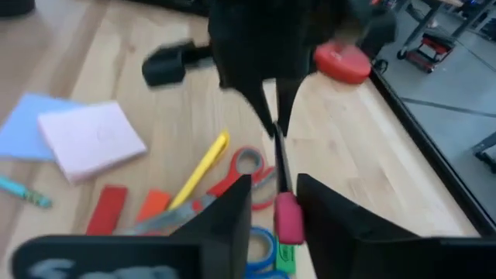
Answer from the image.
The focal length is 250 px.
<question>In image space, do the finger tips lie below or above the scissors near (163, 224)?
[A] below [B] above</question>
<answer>B</answer>
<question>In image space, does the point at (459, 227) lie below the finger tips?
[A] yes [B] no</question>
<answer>A</answer>
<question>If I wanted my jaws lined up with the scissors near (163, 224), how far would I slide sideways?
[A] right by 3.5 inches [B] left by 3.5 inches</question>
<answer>B</answer>
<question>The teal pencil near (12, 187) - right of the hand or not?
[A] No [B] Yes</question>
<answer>A</answer>
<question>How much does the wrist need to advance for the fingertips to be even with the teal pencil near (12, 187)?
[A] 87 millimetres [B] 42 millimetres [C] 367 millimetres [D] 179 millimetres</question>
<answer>A</answer>
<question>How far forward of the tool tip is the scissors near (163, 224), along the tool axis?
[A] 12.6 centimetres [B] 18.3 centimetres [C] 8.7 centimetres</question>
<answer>C</answer>
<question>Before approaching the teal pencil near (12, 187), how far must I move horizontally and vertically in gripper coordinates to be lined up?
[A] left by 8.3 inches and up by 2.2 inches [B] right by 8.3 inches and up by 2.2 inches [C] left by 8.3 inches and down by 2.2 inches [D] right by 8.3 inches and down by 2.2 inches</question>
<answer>C</answer>
